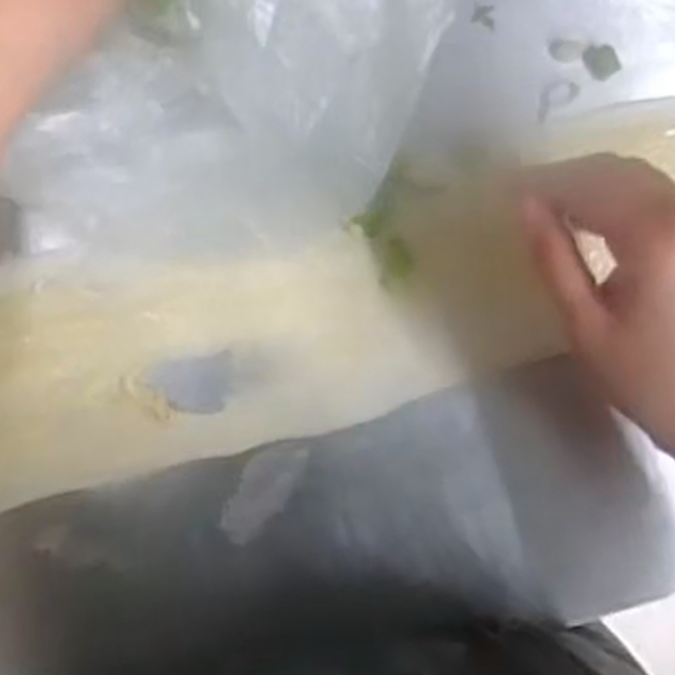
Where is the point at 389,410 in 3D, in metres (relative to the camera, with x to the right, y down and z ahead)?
(0.024, 0.033, 0.542)

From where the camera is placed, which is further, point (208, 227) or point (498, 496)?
point (498, 496)

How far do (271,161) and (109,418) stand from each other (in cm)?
14.7

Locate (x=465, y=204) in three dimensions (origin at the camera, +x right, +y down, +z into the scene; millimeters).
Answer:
(60, -63, 541)

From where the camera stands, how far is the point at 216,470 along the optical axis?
20.99 inches

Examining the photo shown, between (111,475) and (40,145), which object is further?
(111,475)

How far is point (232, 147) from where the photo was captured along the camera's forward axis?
0.473 m

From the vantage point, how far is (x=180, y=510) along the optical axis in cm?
53.2

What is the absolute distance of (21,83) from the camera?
365 millimetres

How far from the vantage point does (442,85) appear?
0.540 meters

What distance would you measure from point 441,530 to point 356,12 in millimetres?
240

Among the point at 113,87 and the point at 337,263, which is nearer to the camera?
the point at 113,87

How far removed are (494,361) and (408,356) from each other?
40 mm

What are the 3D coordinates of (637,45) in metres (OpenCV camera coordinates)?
(0.145, -0.141, 0.549)

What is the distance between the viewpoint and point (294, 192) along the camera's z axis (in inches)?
18.67

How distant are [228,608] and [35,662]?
0.090 meters

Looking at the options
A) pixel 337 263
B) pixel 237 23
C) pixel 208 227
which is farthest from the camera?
pixel 337 263

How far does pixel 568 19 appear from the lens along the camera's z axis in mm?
545

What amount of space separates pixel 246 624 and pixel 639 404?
0.203 m

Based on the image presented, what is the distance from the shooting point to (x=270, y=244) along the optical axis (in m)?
0.486

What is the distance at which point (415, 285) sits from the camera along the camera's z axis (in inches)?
21.28

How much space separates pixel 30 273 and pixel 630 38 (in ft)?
1.007

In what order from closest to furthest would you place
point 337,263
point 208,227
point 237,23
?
point 237,23 → point 208,227 → point 337,263
